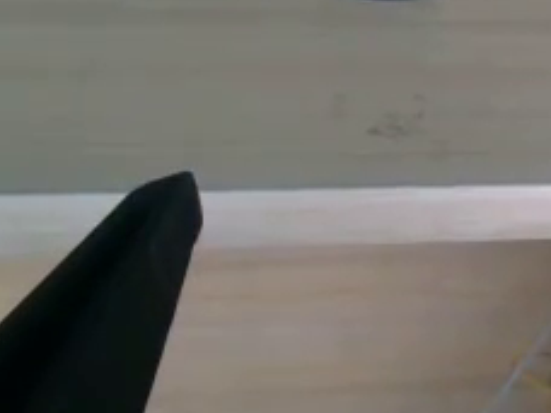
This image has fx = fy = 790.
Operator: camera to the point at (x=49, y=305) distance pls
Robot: around 10.1 centimeters
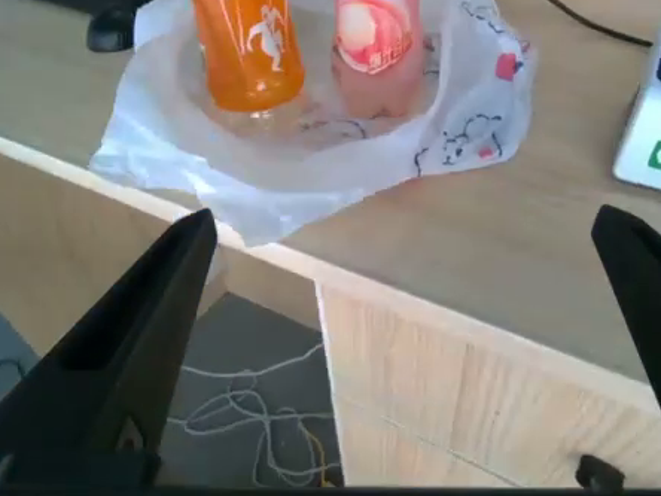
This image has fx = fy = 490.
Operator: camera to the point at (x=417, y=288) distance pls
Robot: around 23.9 centimeters
